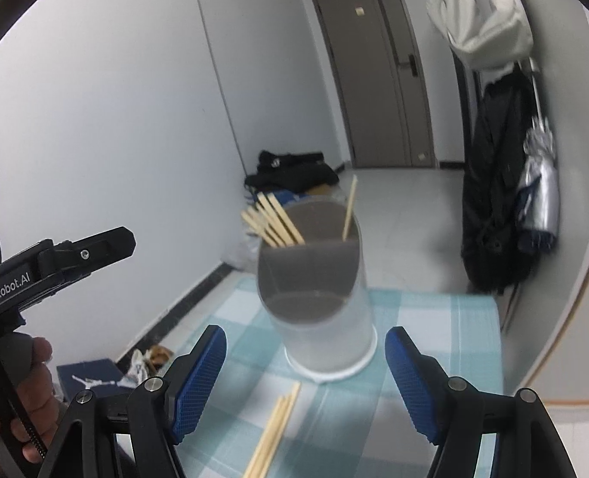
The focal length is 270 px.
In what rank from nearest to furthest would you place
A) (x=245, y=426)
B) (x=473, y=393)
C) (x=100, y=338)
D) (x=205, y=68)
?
1. (x=473, y=393)
2. (x=245, y=426)
3. (x=100, y=338)
4. (x=205, y=68)

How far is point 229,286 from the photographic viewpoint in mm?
1284

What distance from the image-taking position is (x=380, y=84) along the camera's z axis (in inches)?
82.01

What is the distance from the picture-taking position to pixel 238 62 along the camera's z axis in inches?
52.86

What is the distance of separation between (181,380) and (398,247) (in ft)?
4.21

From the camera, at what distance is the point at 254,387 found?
287 millimetres

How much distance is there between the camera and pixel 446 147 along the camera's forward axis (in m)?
2.07

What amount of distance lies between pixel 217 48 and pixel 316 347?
63.22 inches

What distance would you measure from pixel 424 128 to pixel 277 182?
5.417ft

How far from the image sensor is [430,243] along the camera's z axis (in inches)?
46.67

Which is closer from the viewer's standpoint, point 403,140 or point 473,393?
point 473,393

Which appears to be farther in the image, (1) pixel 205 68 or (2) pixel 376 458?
(1) pixel 205 68

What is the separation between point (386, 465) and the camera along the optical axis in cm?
16.6

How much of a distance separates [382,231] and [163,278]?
1.15 meters

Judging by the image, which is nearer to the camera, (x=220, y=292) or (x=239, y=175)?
(x=220, y=292)

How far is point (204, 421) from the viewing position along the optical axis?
0.25 m

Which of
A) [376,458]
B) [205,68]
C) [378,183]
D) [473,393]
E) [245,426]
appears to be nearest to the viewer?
[473,393]

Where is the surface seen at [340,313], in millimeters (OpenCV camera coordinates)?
(40, 65, 224)

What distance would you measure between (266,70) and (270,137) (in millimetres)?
516

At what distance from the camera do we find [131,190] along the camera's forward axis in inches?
36.80

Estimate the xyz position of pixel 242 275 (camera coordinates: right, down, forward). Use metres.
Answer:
(-0.267, 0.187, 1.343)

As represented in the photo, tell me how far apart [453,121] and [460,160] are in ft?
1.25

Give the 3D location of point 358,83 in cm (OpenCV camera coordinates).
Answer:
(59.1, -151.1, 218.6)
